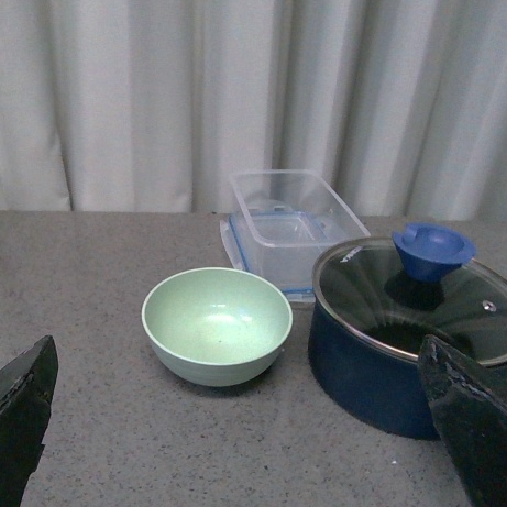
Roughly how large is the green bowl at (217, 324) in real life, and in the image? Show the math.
True size ≈ 13.0 cm
Edges: (144, 326), (290, 326)
Size in pixels = 290 - 144 = 146 px
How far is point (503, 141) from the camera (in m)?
0.644
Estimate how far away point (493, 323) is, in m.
0.335
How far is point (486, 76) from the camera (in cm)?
60.1
